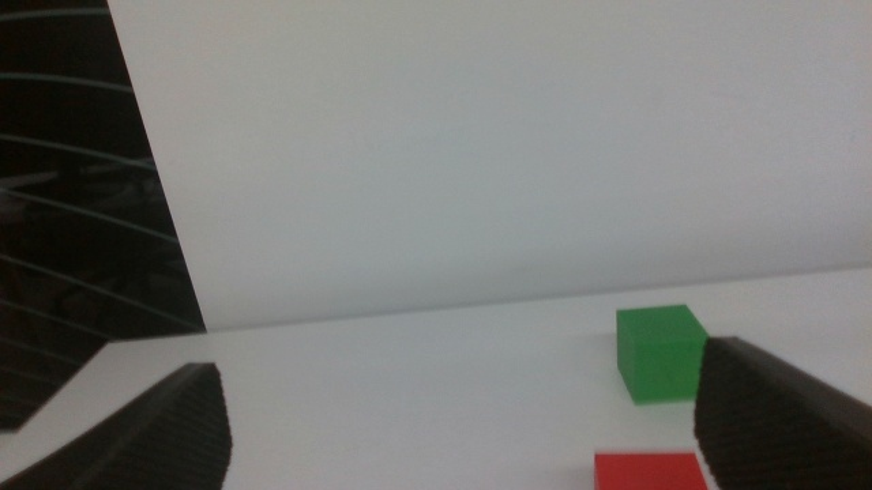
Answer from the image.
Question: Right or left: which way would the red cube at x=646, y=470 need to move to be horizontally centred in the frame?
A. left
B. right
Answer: A

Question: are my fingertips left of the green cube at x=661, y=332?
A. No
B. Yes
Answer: B

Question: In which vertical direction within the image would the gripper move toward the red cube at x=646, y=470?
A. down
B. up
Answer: A

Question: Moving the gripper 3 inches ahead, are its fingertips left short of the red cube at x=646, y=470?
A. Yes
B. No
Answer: A

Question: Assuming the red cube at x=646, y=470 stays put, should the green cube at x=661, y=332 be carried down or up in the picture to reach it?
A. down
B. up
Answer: A

